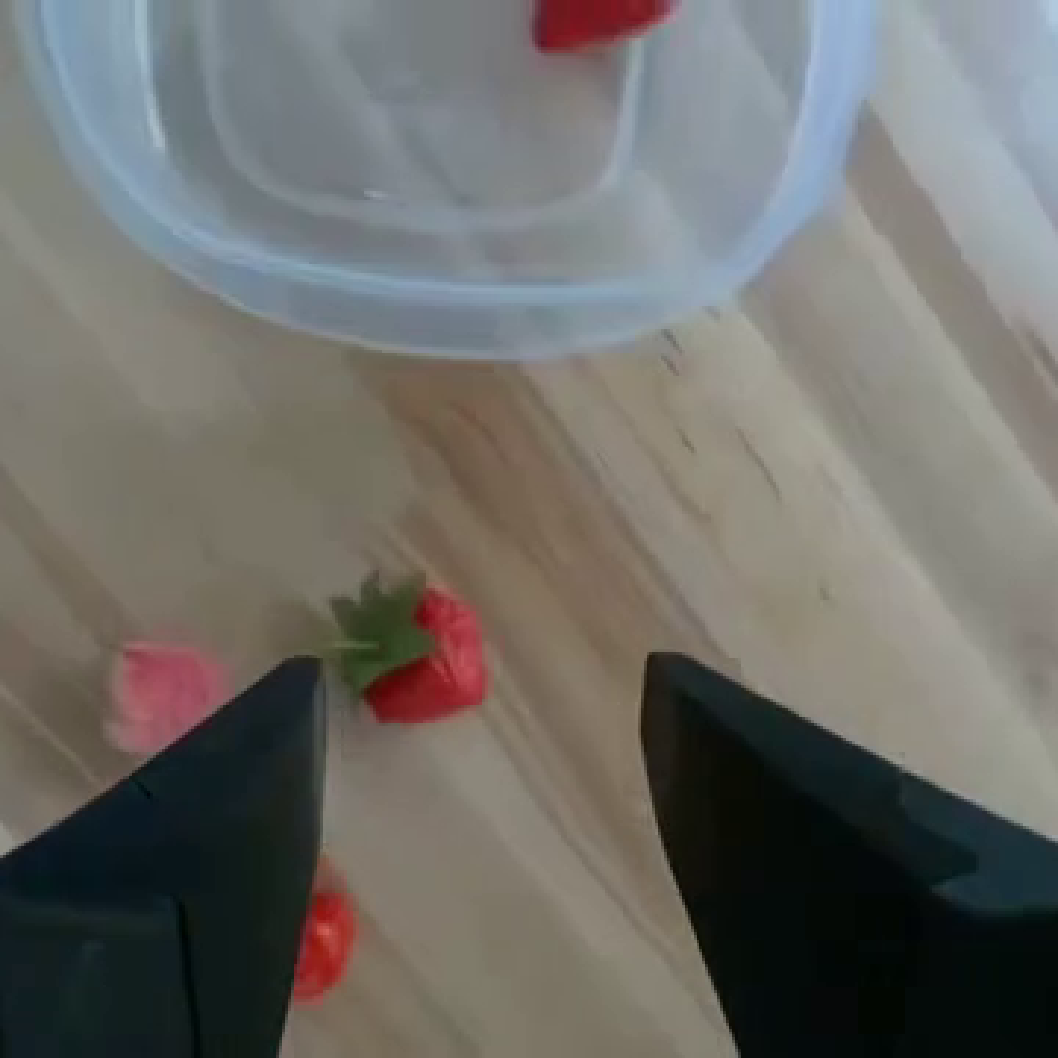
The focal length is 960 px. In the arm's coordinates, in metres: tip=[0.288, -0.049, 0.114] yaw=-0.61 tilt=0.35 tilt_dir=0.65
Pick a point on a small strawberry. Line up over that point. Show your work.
Small strawberry: at (412, 648)
Going straight down, the gripper lands at: (398, 606)
Gap right in the image ~ 0.002 m
Gap up in the image ~ -0.008 m
Image right, in the arm's axes = (cos(yaw), sin(yaw)) = (cos(-0.61), sin(-0.61)) = (0.820, -0.573)
Image up, in the arm's axes = (-sin(yaw), cos(yaw)) = (0.573, 0.820)
Move = gap right * image right + gap up * image up = 0.002 * (0.820, -0.573) + (-0.008) * (0.573, 0.820) = (-0.003, -0.008) m
New position = tip + move = (0.288, -0.049) + (-0.003, -0.008) = (0.285, -0.057) m
Distance to move = sqrt((-0.003)**2 + (-0.008)**2) = 0.009 m
Lined up to begin with (within 0.02 m)? 0.009 < 0.02, so yes
